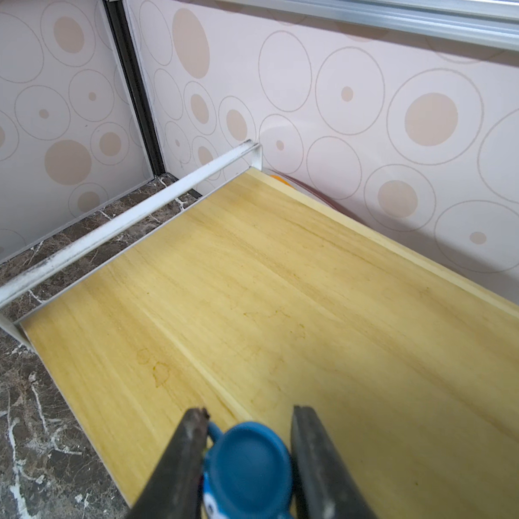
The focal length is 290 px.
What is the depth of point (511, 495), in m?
0.113
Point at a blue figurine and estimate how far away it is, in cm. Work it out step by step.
Pixel: (248, 467)
Endpoints: (203, 470), (291, 470)
Apparent size = 291 − 203 = 88 px
True size ≈ 2.4 cm
Depth = focal length × true size ÷ apparent size = 290 × 2.4 ÷ 88 = 7.9 cm
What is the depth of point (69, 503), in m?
0.379
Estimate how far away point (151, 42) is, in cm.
62.2
